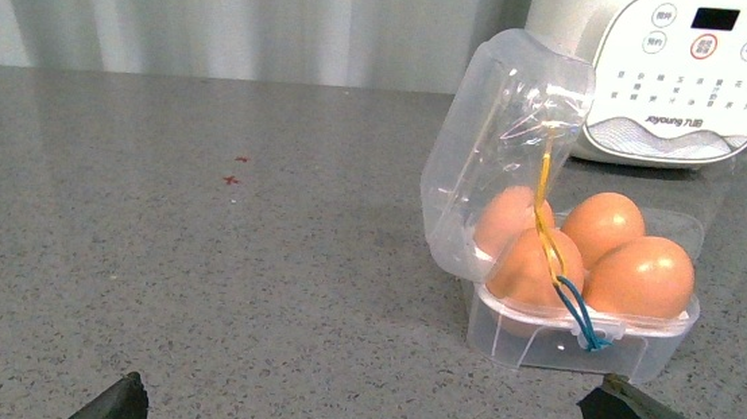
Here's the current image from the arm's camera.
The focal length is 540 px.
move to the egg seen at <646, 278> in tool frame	13.6 centimeters to the right; 4.7 centimeters down; 12.6 centimeters forward
